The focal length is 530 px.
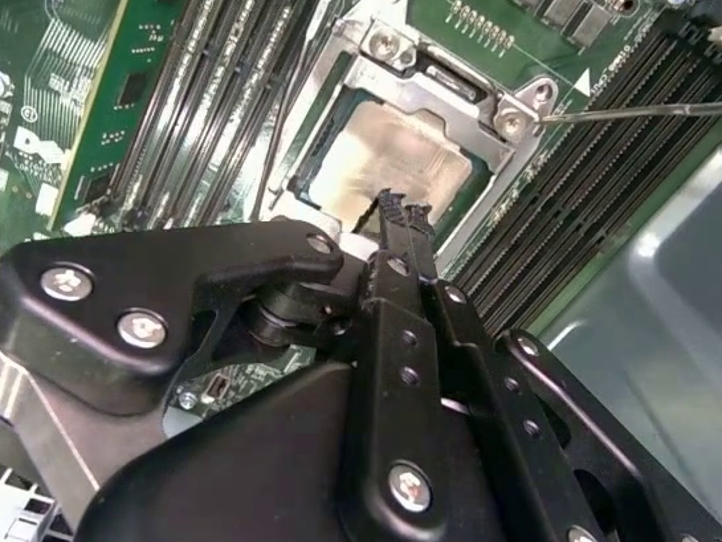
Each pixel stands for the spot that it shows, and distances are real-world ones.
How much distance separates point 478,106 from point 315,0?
0.191 feet

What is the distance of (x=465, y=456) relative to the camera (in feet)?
0.269

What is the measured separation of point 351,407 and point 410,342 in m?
0.020

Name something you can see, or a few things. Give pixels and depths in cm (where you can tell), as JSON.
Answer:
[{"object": "thin metal locking lever", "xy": [677, 108]}, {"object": "pale cpu", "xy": [386, 164], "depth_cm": 16.8}]

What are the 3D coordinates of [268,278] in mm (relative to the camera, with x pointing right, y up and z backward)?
(-17, -1, -99)

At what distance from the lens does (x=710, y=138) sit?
0.172 m

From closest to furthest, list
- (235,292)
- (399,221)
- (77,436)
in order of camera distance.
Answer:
(77,436) → (235,292) → (399,221)

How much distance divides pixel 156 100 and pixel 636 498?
0.159 meters

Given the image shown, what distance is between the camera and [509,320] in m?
0.209

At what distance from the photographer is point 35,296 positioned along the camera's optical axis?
0.211 ft

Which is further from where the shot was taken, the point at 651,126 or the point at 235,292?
the point at 651,126

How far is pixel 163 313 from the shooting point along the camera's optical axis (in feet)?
0.240

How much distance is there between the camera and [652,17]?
0.152 meters

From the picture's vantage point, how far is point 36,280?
0.066 meters

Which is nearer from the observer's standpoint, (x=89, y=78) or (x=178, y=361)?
(x=178, y=361)

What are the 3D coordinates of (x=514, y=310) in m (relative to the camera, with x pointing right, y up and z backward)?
(0.060, -0.016, -0.207)

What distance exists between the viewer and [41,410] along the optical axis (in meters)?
0.065

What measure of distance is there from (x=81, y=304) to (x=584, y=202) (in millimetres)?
165
